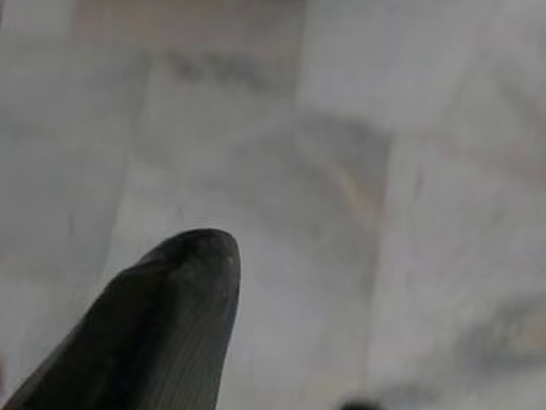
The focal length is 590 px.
The surface at x=428, y=248 and the surface at x=203, y=260: which is further from the camera? -> The surface at x=428, y=248
Camera distance of the surface at x=356, y=327, in cm? Round it. -> 66 cm
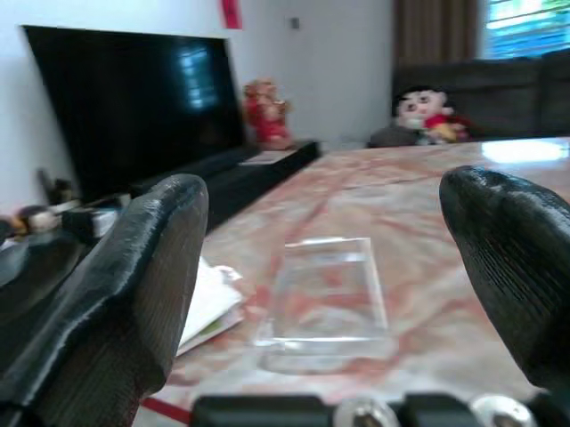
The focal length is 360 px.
The surface at x=412, y=284 and the surface at x=311, y=370: which is further from the camera? -> The surface at x=412, y=284
Camera distance of the surface at x=199, y=315, in cm? Round it. -> 33 cm
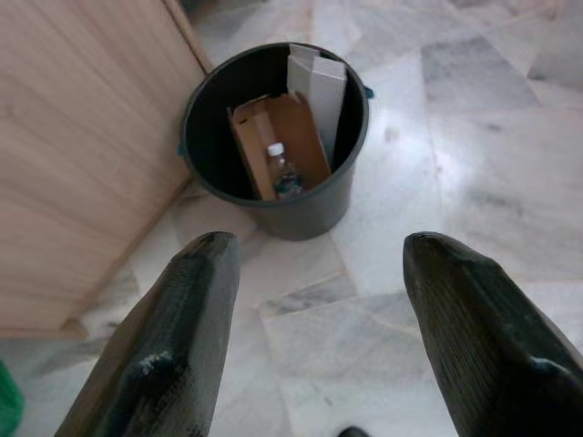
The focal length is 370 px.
The surface at x=342, y=88 and the surface at x=276, y=383: which is further from the camera? -> The surface at x=276, y=383
Camera distance of the surface at x=264, y=159, in cm? Round it. -> 73 cm
